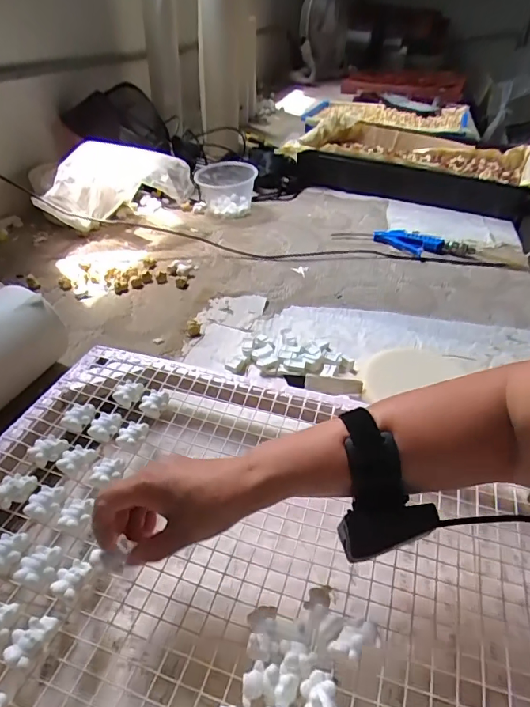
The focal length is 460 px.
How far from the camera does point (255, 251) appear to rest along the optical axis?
929mm

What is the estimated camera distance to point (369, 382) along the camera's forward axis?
646mm

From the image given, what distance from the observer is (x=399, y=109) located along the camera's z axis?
1.71m

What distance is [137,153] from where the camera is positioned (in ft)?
2.96

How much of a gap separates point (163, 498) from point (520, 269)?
83.9 cm

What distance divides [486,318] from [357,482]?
1.831 ft

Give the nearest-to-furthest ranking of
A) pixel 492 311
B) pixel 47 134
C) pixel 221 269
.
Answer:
1. pixel 492 311
2. pixel 221 269
3. pixel 47 134

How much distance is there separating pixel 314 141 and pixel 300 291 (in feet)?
2.17

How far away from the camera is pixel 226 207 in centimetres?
107.0

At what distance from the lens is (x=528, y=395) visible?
0.30 metres

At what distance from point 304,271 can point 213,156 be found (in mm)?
589

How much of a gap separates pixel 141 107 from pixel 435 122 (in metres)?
1.09

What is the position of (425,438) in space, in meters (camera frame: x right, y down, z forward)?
(0.113, 0.060, 0.326)

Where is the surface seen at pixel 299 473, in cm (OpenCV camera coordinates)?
(2.5, 8.6, 33.1)

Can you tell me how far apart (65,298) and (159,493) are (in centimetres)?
54.5

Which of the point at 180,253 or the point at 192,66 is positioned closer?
the point at 180,253

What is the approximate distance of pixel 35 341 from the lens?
55.1 cm

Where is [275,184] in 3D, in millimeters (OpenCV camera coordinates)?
(28, -438, 1197)

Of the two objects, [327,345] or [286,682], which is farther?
[327,345]

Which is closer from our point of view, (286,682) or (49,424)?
(286,682)

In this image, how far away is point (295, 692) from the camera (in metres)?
0.29

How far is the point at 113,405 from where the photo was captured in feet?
1.62

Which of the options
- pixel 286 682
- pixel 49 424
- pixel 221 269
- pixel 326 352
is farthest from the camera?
pixel 221 269
